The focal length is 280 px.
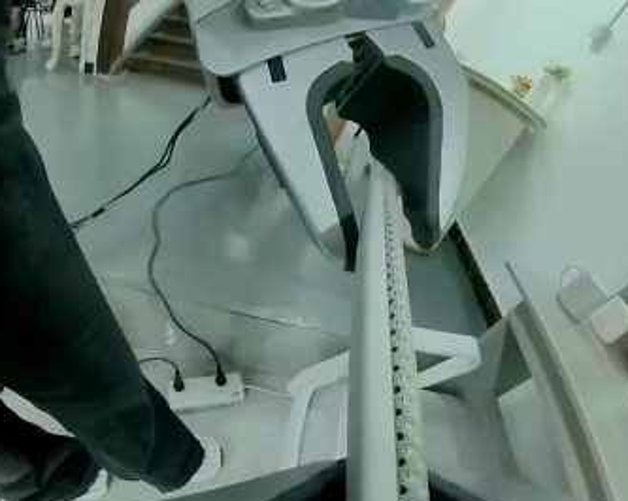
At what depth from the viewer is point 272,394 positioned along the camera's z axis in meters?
0.830

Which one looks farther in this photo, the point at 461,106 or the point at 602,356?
the point at 602,356

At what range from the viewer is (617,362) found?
376 mm

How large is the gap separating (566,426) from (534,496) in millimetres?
457

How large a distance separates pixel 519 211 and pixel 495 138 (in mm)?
351

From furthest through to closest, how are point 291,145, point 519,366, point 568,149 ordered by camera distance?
point 568,149
point 519,366
point 291,145

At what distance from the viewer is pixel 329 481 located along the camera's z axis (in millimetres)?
73

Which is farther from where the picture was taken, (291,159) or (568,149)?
(568,149)

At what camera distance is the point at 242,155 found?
1.367m

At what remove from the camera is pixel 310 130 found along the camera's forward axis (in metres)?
0.127

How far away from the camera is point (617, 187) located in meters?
0.631

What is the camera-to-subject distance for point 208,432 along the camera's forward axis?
69.7 centimetres

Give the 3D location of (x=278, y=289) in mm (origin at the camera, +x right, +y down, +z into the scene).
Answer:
(-108, 112, 855)

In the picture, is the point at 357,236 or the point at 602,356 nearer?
the point at 357,236

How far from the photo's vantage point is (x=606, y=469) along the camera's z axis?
17.1 centimetres

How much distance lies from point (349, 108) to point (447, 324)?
38.27 inches

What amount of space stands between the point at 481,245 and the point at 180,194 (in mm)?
1298

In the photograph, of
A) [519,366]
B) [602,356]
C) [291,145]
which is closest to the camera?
[291,145]

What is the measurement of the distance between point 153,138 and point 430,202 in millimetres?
1514

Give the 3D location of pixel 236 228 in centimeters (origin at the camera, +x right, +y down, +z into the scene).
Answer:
(-26.0, -7.6, 99.4)

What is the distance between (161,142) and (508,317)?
4.933 ft

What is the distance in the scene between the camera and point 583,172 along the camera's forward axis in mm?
782

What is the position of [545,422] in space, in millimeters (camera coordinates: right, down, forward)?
(674, 483, 546)
